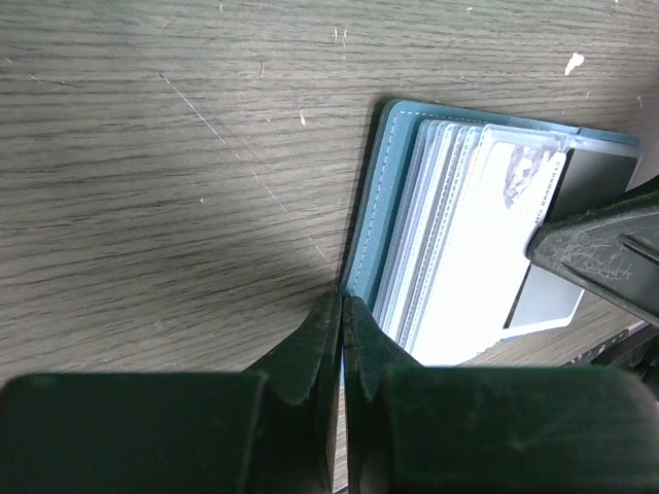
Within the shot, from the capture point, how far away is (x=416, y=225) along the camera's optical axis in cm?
14.5

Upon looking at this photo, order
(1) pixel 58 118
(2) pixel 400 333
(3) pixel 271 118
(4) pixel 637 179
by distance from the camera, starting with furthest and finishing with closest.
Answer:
(4) pixel 637 179 → (2) pixel 400 333 → (3) pixel 271 118 → (1) pixel 58 118

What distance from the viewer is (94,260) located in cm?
10.4

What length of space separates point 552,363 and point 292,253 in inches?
9.12

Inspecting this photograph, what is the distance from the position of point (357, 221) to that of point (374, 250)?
0.043ft

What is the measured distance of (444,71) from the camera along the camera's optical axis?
134 mm

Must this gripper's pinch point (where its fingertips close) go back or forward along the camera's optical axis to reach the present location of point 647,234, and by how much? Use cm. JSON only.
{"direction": "forward", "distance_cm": 2.0}

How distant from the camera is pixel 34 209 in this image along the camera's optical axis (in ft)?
0.306

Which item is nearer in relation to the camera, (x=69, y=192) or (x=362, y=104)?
(x=69, y=192)

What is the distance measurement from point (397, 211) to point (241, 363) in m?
0.070

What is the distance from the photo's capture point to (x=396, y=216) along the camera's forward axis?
0.481ft

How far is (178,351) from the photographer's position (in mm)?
127

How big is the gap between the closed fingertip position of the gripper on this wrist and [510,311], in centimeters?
8.5

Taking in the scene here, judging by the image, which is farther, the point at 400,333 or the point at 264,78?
the point at 400,333

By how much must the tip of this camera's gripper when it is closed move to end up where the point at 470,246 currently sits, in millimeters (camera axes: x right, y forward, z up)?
(47, 8, 19)

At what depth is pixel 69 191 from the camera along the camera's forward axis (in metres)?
0.095

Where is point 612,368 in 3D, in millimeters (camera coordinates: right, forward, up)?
(22, 33, -9)

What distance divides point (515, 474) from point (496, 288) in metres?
0.159

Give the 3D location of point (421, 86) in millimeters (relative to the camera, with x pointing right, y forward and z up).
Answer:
(28, 132, 48)

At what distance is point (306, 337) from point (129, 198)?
0.167 feet

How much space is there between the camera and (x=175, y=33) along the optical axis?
93 millimetres

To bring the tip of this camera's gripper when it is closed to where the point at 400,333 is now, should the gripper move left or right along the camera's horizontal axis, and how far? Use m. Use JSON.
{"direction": "right", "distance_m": 0.022}

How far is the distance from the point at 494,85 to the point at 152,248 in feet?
0.390

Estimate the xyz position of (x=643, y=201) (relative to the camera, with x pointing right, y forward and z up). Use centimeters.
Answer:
(12.5, 17.0, 1.8)

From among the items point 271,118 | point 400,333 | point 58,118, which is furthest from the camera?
point 400,333

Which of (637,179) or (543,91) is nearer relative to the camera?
(543,91)

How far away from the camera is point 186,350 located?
128 millimetres
